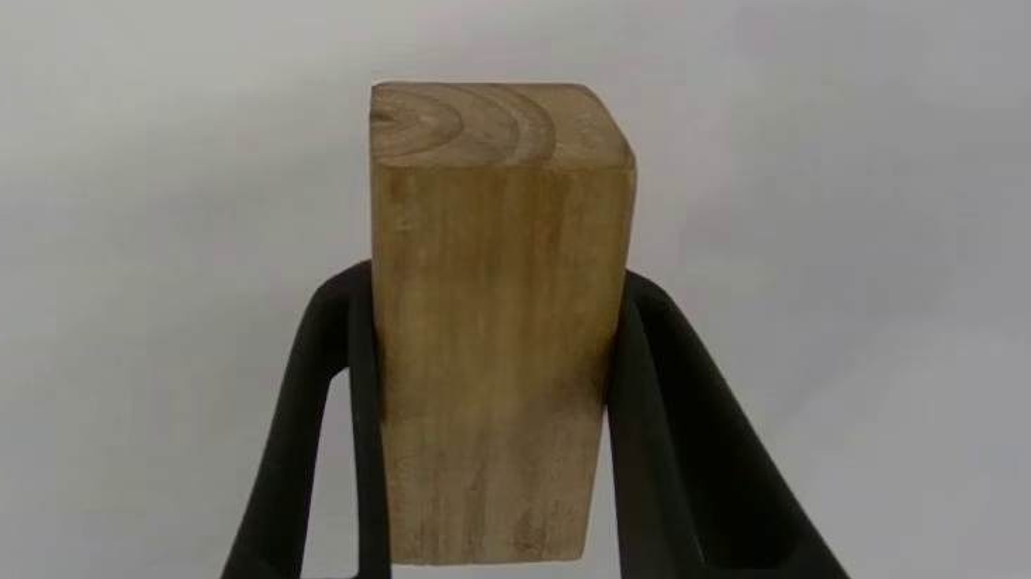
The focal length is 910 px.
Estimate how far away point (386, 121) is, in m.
0.111
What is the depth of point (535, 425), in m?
0.116
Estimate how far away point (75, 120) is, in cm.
22.5
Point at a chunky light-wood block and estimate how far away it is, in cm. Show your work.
Position in the image: (545, 263)
Endpoints: (376, 323), (615, 323)
Span in the image = 615 - 376 = 239 px
Real span ≈ 2.9 cm
Depth = focal length * real span / span in the image = 910 * 2.9 / 239 = 11.0 cm
